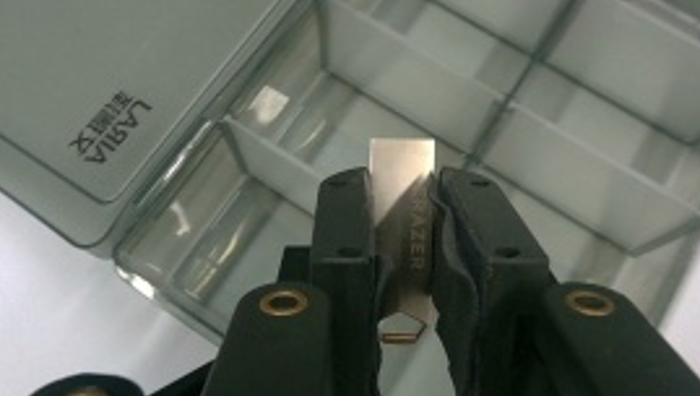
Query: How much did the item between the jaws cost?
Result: The photo doesn't show its price, so I can't tell.
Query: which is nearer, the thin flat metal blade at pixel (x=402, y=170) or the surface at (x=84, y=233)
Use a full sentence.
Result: In this photo, of the thin flat metal blade at pixel (x=402, y=170) and the surface at (x=84, y=233), the one closer to the camera is the thin flat metal blade at pixel (x=402, y=170).
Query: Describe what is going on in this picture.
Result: A black gripper is holding a small, flat silver metal piece between its two jaws. Below it is a clear plastic box divided into compartments, with its lid open to the left. The box rests on a pale surface.
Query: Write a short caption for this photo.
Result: A gripper holds a small metal piece over an open, divided plastic box.
